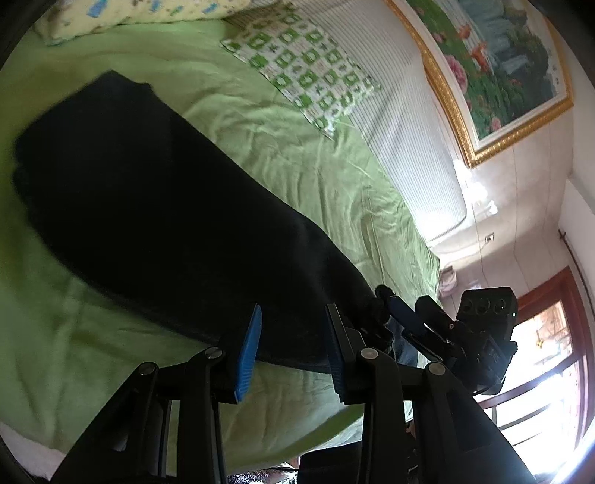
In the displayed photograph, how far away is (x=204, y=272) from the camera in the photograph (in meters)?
0.13

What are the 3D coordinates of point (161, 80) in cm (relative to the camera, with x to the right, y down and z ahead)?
(-15.4, -18.8, 17.9)

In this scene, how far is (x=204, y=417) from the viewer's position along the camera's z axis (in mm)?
44

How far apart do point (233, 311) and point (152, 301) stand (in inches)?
2.10

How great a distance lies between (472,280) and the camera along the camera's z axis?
64.17 inches

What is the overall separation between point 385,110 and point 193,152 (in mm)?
616

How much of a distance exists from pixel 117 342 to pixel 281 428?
0.456ft

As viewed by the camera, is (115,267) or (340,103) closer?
(115,267)

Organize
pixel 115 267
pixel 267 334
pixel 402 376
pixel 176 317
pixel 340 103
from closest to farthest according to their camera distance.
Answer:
pixel 402 376 → pixel 115 267 → pixel 176 317 → pixel 267 334 → pixel 340 103

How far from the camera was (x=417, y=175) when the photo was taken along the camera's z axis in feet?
2.45

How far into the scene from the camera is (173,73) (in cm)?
19.6

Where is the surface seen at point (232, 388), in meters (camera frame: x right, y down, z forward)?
(-0.021, 0.047, 0.060)

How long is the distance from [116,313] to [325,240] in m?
0.21

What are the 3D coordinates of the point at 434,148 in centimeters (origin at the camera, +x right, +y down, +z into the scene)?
(50.1, -34.3, 67.4)

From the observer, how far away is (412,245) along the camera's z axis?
747 mm

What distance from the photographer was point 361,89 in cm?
47.3

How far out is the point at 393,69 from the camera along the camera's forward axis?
0.45m

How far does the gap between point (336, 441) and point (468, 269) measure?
2089 millimetres

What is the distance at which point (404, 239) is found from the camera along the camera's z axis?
0.71 metres

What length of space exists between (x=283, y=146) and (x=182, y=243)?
0.26 m

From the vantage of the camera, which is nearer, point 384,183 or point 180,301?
point 180,301

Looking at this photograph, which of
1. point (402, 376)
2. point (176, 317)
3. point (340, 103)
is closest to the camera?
point (402, 376)

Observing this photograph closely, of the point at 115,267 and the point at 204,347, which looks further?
the point at 204,347
